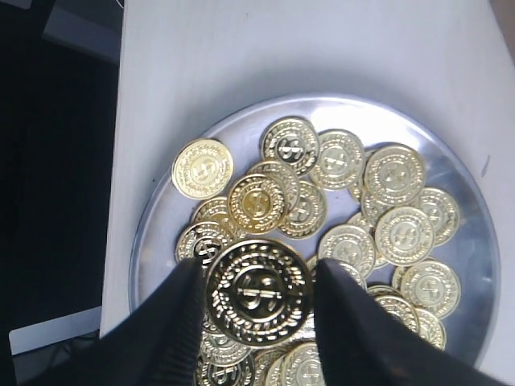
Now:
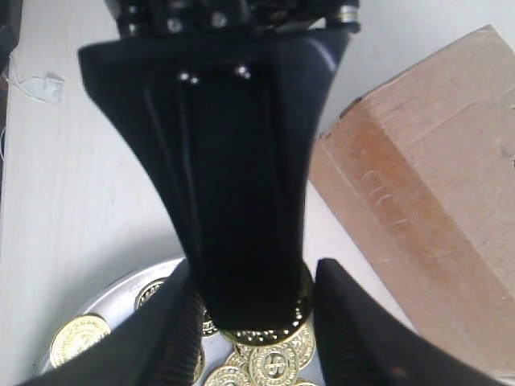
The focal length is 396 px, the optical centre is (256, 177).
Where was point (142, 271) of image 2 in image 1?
[274, 103]
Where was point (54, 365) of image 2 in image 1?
[175, 183]
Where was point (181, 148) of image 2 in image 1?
moved
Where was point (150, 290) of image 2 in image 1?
[278, 127]
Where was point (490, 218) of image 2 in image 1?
out of view
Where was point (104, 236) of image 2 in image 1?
[233, 56]
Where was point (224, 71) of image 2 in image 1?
moved
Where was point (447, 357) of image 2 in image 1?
on the gripper
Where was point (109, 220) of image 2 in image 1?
[241, 39]
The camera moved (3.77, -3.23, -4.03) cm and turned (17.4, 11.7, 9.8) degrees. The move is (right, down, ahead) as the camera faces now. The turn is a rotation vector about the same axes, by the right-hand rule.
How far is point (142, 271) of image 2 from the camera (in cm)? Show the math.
Match in image 1: (274, 103)
Lens distortion: small
Corrected for the turn = (274, 103) rotated by (-17.4, -11.7, -9.8) degrees = (190, 229)
Disparity in x = 190 - 142 = 48 px
Pixels from centre = 190 - 256 = -66 px
Depth = (focal length * move right - pixels from centre * move ahead) / disparity = (396 * 3.77 - (-66) * (-4.03)) / 48 = (1492.92 - 265.98) / 48 = 1226.94 / 48 = 25.6 cm
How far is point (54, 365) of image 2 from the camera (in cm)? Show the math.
Match in image 1: (175, 183)
Lens distortion: small
Corrected for the turn = (175, 183) rotated by (-17.4, -11.7, -9.8) degrees = (91, 336)
Disparity in x = 91 - 54 = 37 px
Pixels from centre = 91 - 256 = -165 px
Depth = (focal length * move right - pixels from centre * move ahead) / disparity = (396 * 3.77 - (-165) * (-4.03)) / 37 = (1492.92 - 664.95) / 37 = 827.97 / 37 = 22.4 cm
